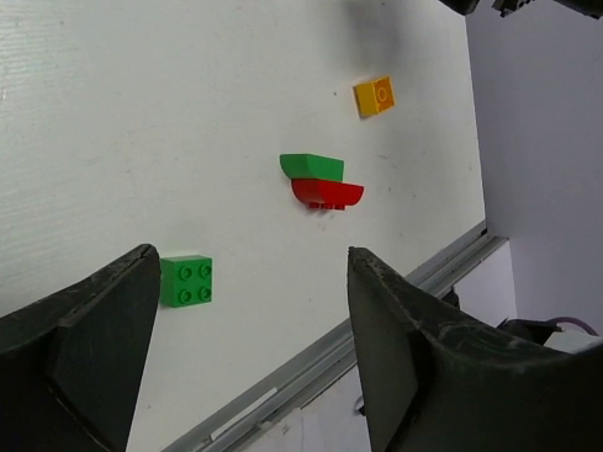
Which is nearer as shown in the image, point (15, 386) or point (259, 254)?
point (15, 386)

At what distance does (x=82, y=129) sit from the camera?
0.933 ft

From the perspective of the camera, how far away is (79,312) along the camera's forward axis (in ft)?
0.293

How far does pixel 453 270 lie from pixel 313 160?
0.346 meters

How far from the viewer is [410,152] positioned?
558 mm

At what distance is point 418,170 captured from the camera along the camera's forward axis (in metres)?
0.575

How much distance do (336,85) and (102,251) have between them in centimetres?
26.8

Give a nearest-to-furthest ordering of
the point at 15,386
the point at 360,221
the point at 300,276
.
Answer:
the point at 15,386 → the point at 300,276 → the point at 360,221

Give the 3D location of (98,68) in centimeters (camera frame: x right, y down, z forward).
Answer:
(-12.7, -9.8, 28.8)

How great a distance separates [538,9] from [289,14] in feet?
1.316

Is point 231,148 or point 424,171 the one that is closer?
point 231,148

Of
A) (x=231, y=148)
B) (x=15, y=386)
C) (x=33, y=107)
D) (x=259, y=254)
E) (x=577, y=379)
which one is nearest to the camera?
(x=577, y=379)

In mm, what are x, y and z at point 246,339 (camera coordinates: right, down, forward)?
(-45, 92, 395)

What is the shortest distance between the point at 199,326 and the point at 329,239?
0.522 ft

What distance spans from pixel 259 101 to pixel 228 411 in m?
0.250

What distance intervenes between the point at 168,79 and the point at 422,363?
0.978 feet

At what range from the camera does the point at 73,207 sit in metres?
0.285

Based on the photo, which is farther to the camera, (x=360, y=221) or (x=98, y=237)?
(x=360, y=221)

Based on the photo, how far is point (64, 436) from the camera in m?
0.082

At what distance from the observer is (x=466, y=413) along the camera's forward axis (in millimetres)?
61

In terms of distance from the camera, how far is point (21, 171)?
261mm

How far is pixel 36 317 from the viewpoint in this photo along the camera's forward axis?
0.282ft

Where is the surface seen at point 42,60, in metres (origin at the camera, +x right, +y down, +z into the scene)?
(-0.150, -0.095, 0.265)
